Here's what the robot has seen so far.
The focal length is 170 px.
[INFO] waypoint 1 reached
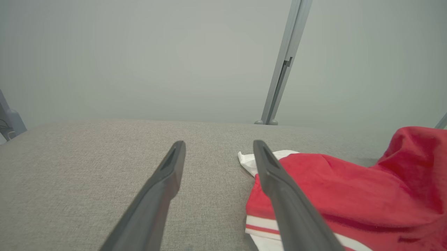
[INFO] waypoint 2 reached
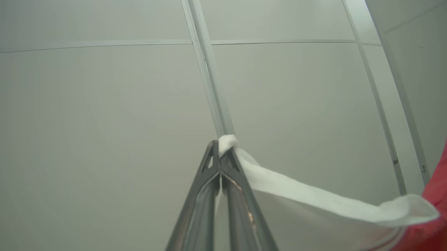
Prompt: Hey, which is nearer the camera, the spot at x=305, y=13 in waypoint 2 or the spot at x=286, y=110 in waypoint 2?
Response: the spot at x=286, y=110 in waypoint 2

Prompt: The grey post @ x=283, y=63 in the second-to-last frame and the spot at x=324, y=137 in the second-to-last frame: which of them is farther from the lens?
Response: the grey post @ x=283, y=63 in the second-to-last frame

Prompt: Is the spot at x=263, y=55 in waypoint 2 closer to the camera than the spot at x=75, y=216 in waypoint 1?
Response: nope

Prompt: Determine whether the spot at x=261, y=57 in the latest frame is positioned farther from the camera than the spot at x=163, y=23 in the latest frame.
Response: yep

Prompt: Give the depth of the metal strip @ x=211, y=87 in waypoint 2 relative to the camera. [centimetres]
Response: 60 cm

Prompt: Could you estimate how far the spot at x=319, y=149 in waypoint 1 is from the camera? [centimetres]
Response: 35 cm

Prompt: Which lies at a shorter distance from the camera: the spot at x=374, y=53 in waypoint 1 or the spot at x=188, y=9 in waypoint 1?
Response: the spot at x=188, y=9 in waypoint 1

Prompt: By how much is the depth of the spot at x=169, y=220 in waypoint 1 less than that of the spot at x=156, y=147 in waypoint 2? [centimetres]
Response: 32 cm

